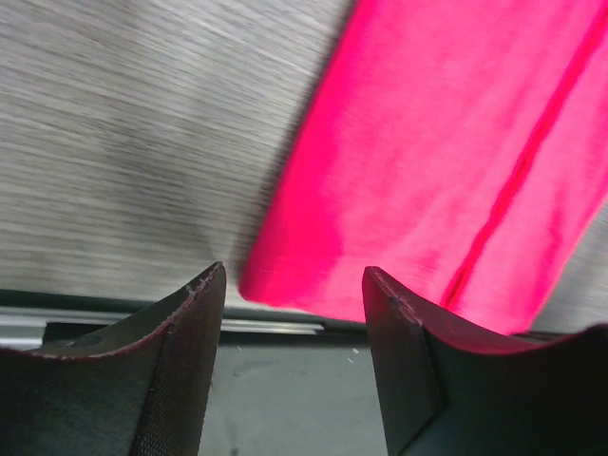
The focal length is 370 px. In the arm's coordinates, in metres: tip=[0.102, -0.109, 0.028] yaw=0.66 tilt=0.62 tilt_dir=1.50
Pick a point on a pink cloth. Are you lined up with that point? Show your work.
Pink cloth: at (446, 166)
Spot straight below the gripper: (282, 259)
Offset right in the picture ≈ 0.090 m
Offset up in the picture ≈ 0.030 m
Picture right, in the arm's axes = (cos(yaw), sin(yaw)) = (cos(0.66), sin(0.66)) = (0.790, 0.613)
Picture up, in the arm's axes = (-sin(yaw), cos(yaw)) = (-0.613, 0.790)
Move = offset right × picture right + offset up × picture up = 0.090 × (0.790, 0.613) + 0.030 × (-0.613, 0.790) = (0.053, 0.079) m
New position = tip + move = (0.102, -0.109) + (0.053, 0.079) = (0.155, -0.030) m
Distance to move = √(0.053² + 0.079²) = 0.095 m
Lined up (within 0.02 m)? 0.095 ≥ 0.02, so no
